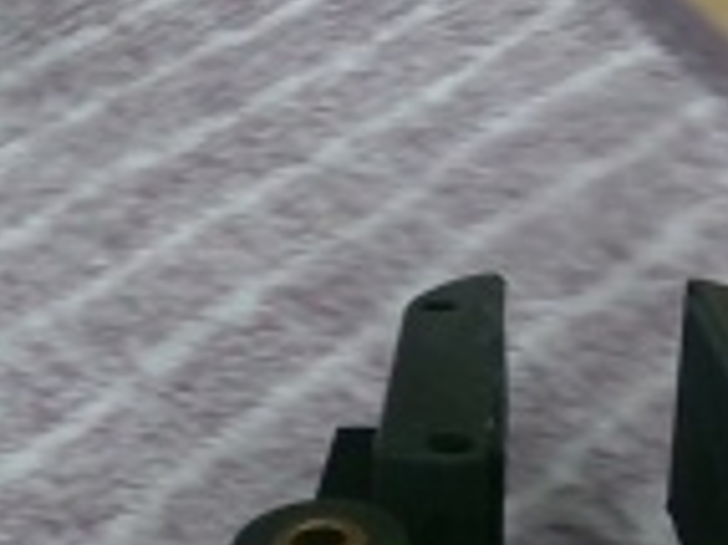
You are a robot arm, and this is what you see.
Q: How far is point (x=414, y=379) from me, looking through this camera?
[A] 12.0 cm [B] 17.3 cm [C] 5.7 cm [D] 8.3 cm
A: [D] 8.3 cm
Q: How far is point (x=470, y=78) to point (x=694, y=124)?
[A] 1.7 cm [B] 3.4 cm
A: [B] 3.4 cm
Q: How much is the distance from point (x=537, y=420) to point (x=414, y=379)?
[A] 3.2 cm [B] 5.4 cm
A: [B] 5.4 cm
